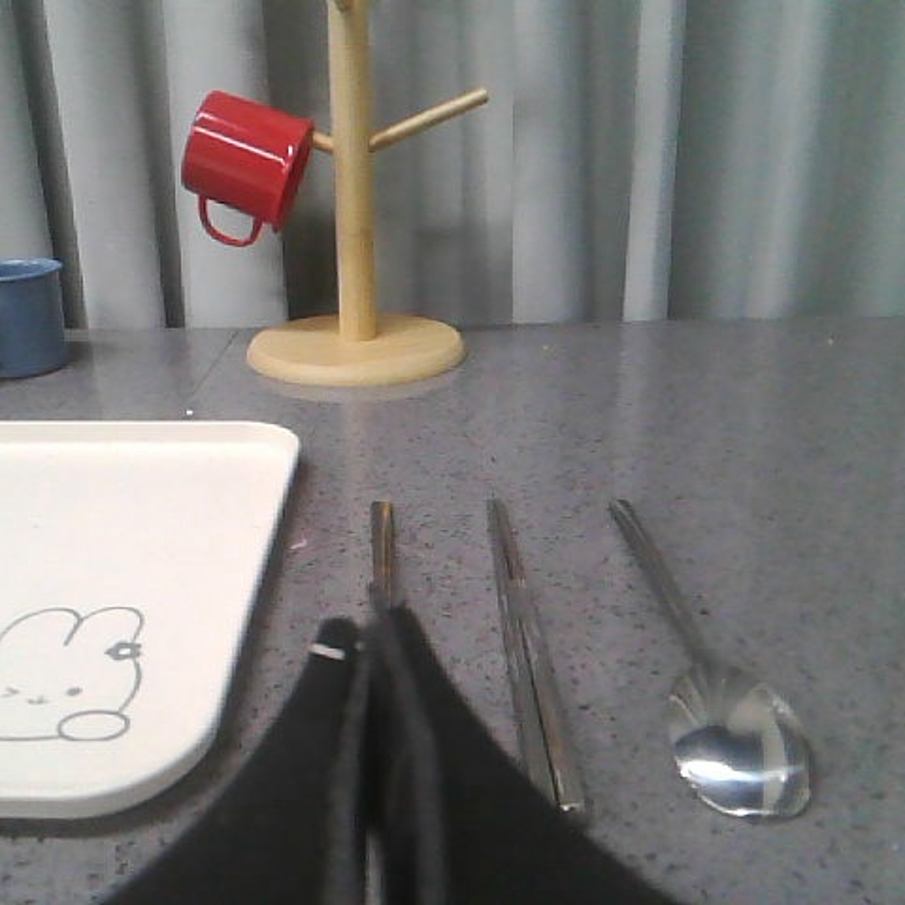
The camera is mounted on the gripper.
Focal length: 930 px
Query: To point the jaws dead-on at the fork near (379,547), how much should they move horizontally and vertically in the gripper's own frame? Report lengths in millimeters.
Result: Go 6 mm to the right and 103 mm down.
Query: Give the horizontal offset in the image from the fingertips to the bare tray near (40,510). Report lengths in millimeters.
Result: It comes to 145 mm to the left.
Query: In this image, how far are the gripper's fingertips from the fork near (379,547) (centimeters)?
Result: My estimate: 25.5 cm.
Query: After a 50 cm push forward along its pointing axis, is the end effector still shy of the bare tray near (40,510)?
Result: No.
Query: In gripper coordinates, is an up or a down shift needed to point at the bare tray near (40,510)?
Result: Move the gripper down.
